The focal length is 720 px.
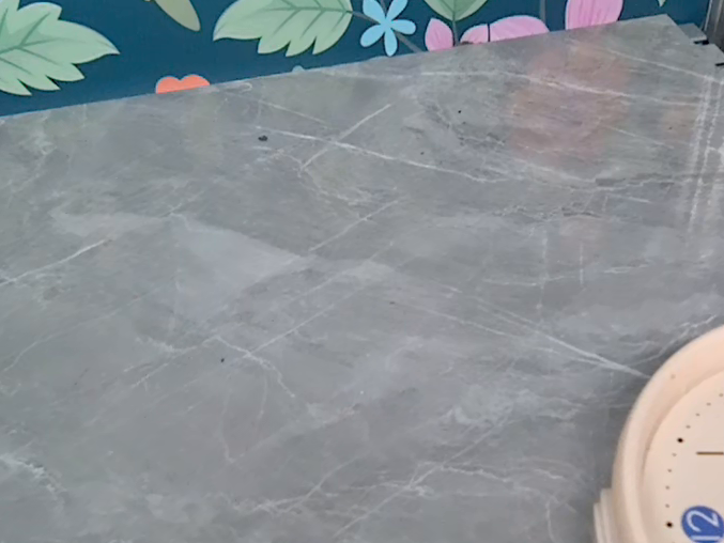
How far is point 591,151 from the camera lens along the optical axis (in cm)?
35.1

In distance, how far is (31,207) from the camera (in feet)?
1.179

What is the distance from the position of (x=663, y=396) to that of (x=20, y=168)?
0.333m

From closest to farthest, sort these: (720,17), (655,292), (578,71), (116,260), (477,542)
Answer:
(477,542) < (655,292) < (116,260) < (578,71) < (720,17)

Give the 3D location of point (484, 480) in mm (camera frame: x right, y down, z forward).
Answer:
(39, 60, 212)

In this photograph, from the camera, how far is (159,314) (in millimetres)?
289

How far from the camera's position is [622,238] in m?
0.298

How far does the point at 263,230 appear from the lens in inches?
12.79

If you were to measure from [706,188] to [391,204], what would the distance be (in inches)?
5.54

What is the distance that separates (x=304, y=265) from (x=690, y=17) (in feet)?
1.006

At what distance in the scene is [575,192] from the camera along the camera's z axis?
1.070 feet

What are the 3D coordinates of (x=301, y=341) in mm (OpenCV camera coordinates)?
(-21, 26, 269)

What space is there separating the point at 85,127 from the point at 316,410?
249mm

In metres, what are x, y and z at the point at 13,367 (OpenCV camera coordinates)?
(-0.127, 0.035, 0.275)

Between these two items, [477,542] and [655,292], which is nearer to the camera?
[477,542]

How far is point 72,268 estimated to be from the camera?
31.8 centimetres

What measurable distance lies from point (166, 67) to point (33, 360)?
0.679 ft

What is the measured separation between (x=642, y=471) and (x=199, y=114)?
1.041 feet

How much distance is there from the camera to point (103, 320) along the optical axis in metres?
0.290

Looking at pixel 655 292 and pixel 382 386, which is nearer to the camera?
pixel 382 386

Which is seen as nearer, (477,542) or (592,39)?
(477,542)

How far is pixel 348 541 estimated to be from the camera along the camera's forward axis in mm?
202

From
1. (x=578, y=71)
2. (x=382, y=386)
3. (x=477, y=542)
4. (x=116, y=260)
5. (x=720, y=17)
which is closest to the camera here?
(x=477, y=542)
